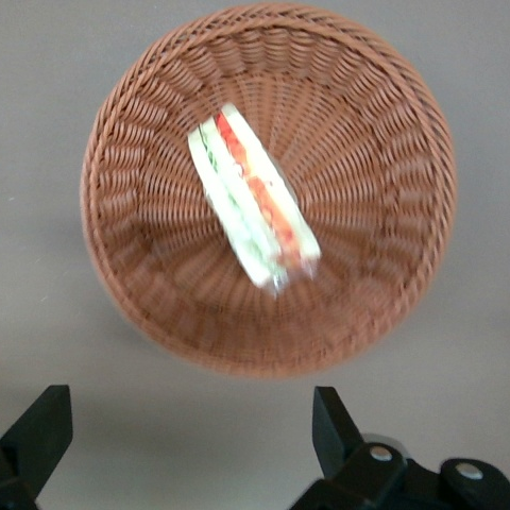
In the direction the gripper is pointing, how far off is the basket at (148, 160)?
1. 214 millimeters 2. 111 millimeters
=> 1.
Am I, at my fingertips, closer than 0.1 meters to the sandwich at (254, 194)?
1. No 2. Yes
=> 1.
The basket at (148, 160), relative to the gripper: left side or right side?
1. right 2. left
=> 2.
